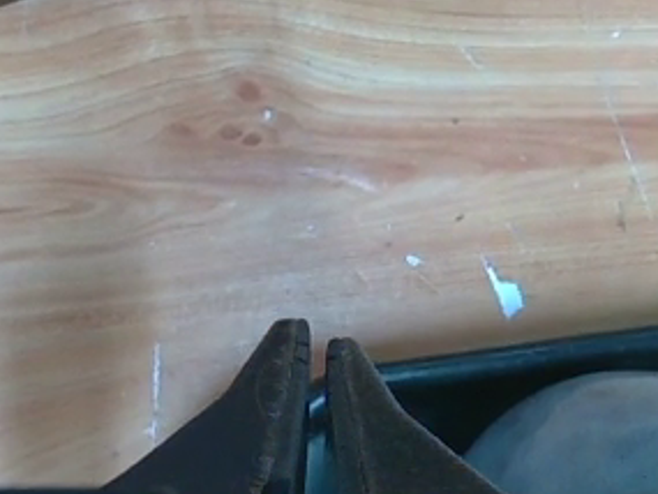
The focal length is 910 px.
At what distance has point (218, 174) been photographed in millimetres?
210

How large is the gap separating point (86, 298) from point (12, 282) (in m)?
0.016

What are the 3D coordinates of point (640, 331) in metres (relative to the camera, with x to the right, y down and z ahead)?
(0.076, 0.021, 0.222)

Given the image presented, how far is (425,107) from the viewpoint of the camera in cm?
23.0

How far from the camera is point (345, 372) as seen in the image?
0.121 m

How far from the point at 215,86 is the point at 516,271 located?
0.091 metres

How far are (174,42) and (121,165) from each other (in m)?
0.031

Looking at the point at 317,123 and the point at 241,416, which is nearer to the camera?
the point at 241,416

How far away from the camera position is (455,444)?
0.221 m

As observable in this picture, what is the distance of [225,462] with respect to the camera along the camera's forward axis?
0.292 ft

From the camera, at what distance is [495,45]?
0.778 feet

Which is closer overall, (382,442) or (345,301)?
(382,442)

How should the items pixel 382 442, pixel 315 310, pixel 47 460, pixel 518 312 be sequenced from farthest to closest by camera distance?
1. pixel 518 312
2. pixel 315 310
3. pixel 47 460
4. pixel 382 442

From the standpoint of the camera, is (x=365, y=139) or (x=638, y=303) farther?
(x=638, y=303)

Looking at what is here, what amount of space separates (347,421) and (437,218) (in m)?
0.132

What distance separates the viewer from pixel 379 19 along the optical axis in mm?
226

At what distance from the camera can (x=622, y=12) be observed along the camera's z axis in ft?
0.826

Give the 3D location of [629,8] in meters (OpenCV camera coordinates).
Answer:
(0.084, -0.067, 0.253)

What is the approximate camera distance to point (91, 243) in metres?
0.199

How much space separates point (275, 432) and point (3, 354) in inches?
4.47

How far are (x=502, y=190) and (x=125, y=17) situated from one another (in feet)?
0.342

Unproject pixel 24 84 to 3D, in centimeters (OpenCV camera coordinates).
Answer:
(-6.6, -3.5, 19.5)

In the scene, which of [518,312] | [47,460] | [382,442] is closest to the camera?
[382,442]
